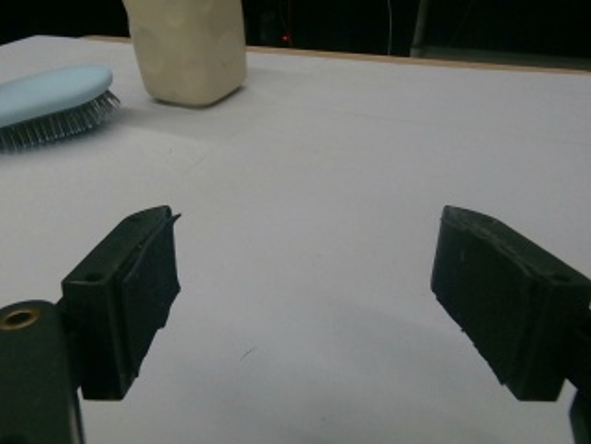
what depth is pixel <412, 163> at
Approx. 0.267 metres.
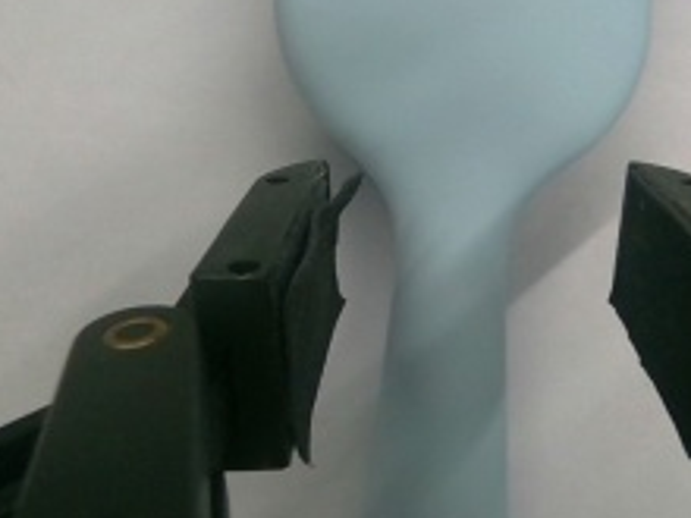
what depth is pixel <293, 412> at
Approx. 0.083 metres.
